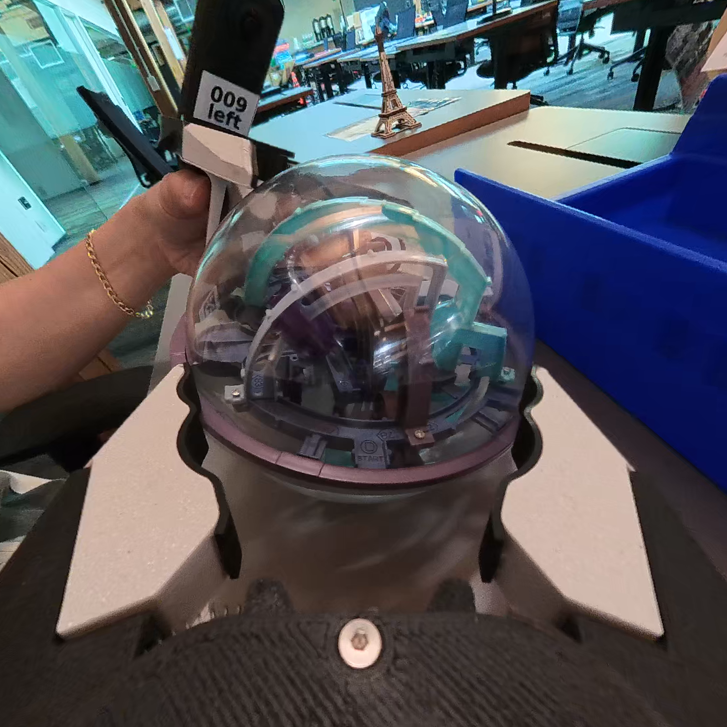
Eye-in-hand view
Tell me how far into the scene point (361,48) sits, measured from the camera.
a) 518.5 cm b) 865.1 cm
a
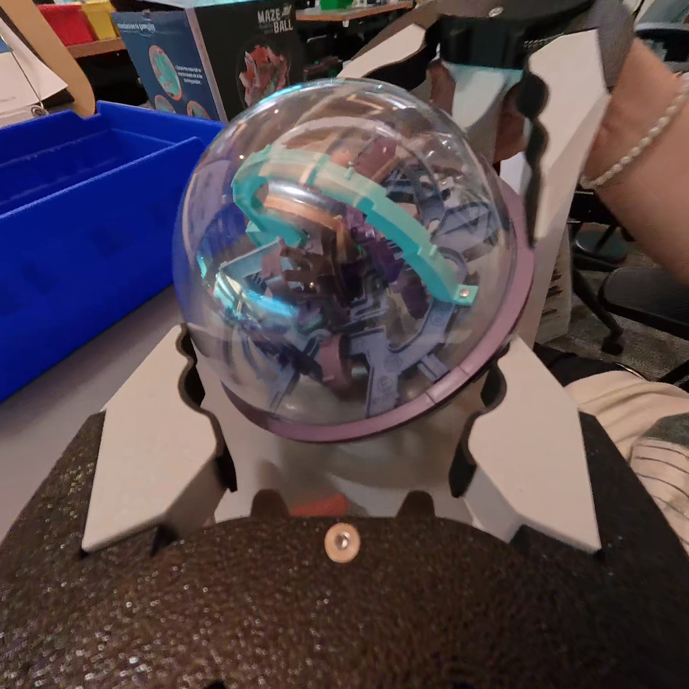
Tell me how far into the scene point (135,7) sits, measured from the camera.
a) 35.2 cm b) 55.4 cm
a
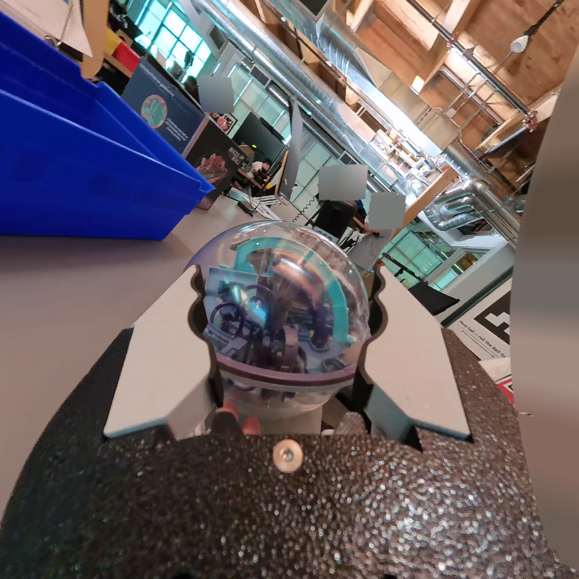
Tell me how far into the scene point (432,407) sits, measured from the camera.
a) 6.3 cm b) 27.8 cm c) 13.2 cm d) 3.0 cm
a
